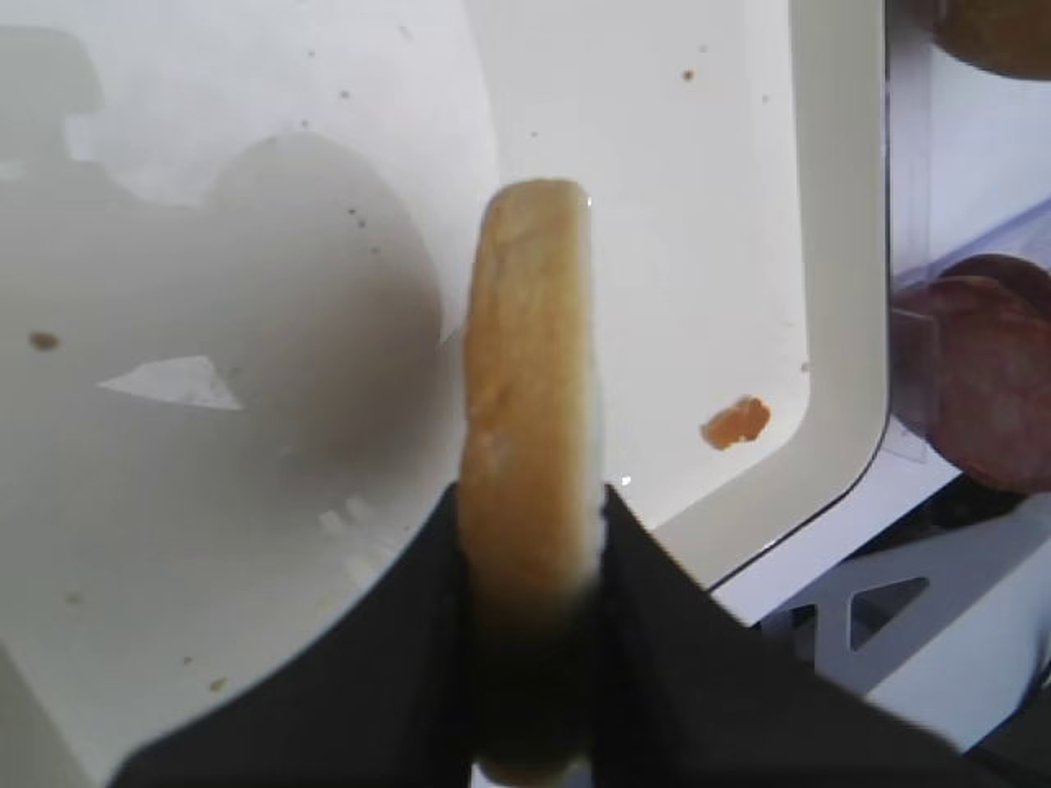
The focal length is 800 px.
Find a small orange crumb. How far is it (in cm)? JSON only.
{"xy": [743, 422], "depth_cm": 26.0}
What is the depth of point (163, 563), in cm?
17.6
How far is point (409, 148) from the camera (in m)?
0.178
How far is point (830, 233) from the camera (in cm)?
24.6
